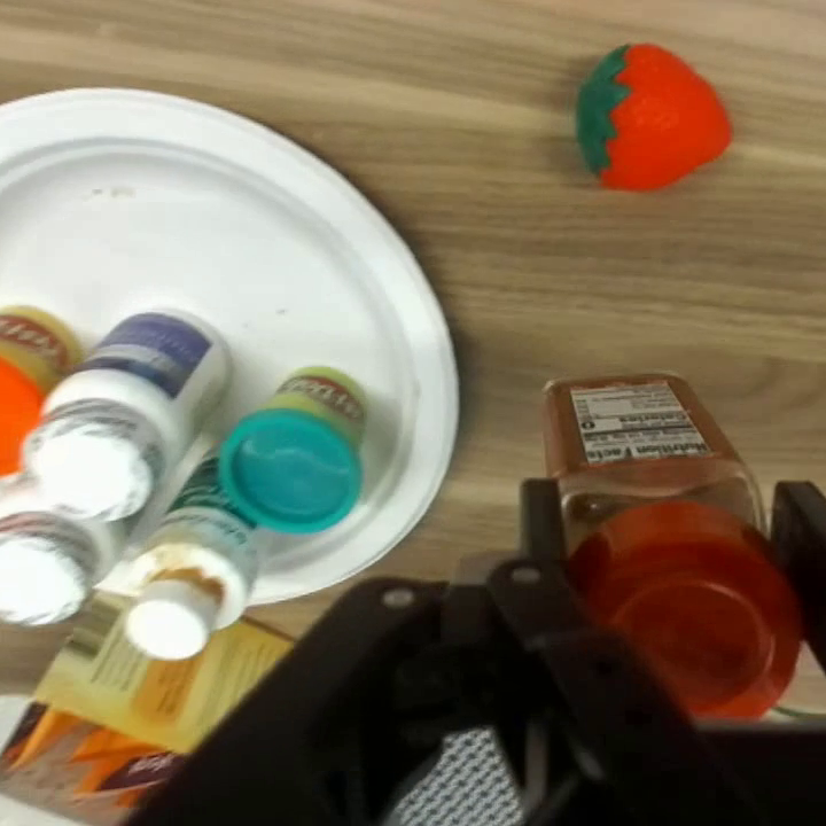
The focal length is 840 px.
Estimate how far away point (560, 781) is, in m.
0.092
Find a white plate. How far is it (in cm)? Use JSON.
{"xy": [98, 204], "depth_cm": 30.9}
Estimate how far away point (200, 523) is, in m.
0.305
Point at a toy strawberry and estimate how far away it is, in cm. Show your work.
Pixel: (654, 130)
Edges: (608, 55), (679, 178)
Size in pixels = √((679 − 608)² + (178 − 55)²) = 142 px
Real size ≈ 4.4 cm
Distance from the camera = focal length × real size / size in pixels = 840 × 4.4 / 142 = 26.0 cm
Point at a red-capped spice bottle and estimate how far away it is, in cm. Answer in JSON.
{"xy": [675, 575], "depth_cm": 14.5}
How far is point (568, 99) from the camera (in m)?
0.293
